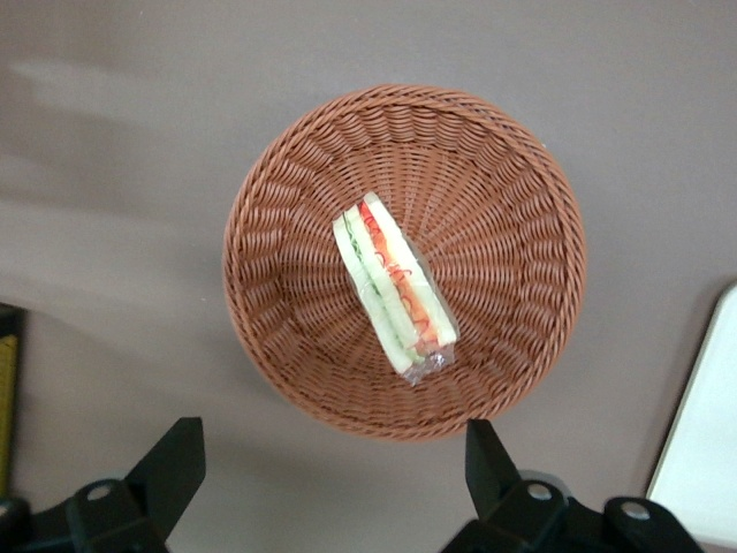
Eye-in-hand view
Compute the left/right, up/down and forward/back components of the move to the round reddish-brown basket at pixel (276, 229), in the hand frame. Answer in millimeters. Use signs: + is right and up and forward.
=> -70, 59, 244
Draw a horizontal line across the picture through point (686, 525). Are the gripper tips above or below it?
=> above
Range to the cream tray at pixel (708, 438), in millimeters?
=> 436
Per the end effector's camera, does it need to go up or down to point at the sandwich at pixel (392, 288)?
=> up
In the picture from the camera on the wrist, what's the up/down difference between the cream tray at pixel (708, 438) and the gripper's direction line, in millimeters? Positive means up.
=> -144
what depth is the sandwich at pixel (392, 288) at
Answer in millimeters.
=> 314
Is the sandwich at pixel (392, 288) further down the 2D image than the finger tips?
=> no
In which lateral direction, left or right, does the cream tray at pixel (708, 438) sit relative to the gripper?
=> right
